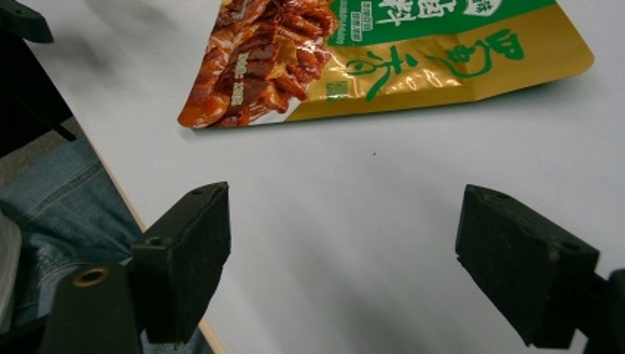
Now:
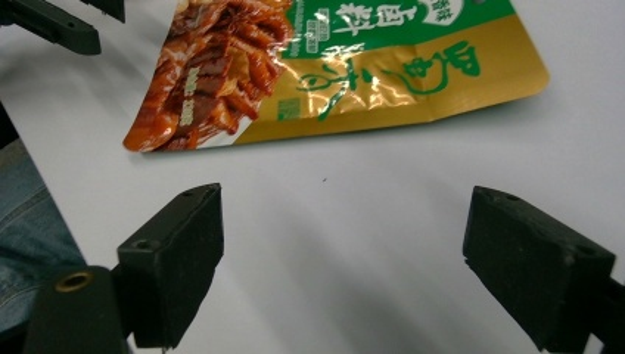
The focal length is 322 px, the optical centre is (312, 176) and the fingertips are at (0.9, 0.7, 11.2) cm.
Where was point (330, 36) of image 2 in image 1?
[374, 27]
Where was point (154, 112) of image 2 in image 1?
[204, 94]
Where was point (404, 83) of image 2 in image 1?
[448, 67]
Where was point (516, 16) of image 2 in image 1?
[558, 6]
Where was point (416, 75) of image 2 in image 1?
[459, 61]
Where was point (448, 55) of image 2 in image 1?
[490, 42]
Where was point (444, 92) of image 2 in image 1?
[488, 74]
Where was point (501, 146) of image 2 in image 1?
[546, 123]
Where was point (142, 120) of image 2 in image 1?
[193, 100]
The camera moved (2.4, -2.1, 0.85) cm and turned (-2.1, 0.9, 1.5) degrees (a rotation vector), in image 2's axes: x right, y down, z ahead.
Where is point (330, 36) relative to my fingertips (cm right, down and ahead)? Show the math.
In image 1: (374, 27)
Lens distortion: small
Without the rotation = (374, 27) rotated by (2.1, -0.9, -1.5) degrees = (366, 11)
Shift in x = 366 - 330 = 36 px
Pixels from centre = 366 - 312 = 54 px
Depth = (focal length × move right - pixels from centre × move ahead) / shift = (322 × 2.4 - 54 × 0.85) / 36 = (772.8 - 45.9) / 36 = 726.9 / 36 = 20.2 cm
Right of the camera = (x - centre x) × depth / focal length = (330 - 312) × 20.2 / 322 = 1.1 cm
Down from the camera = (y - centre y) × depth / focal length = (36 - 176) × 20.2 / 322 = -8.8 cm
From the fingertips = (right, down, depth) - fingertips = (1.1, -8.8, 20.2) - (0.9, 0.7, 11.2) = (0.2, -9.5, 9.0) cm
Between the fingers? no
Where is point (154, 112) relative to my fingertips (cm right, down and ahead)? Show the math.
In image 1: (204, 94)
Lens distortion: small
Without the rotation = (204, 94) rotated by (2.1, -0.9, -1.5) degrees = (195, 84)
Shift in x = 195 - 154 = 41 px
Pixels from centre = 195 - 312 = -117 px
Depth = (focal length × move right - pixels from centre × move ahead) / shift = (322 × 2.4 - (-117) × 0.85) / 41 = (772.8 - (-99.45)) / 41 = 872.25 / 41 = 21.3 cm
Right of the camera = (x - centre x) × depth / focal length = (154 - 312) × 21.3 / 322 = -10.5 cm
Down from the camera = (y - centre y) × depth / focal length = (112 - 176) × 21.3 / 322 = -4.2 cm
From the fingertips = (right, down, depth) - fingertips = (-10.5, -4.2, 21.3) - (0.9, 0.7, 11.2) = (-11.4, -4.9, 10.1) cm
Between the fingers? no
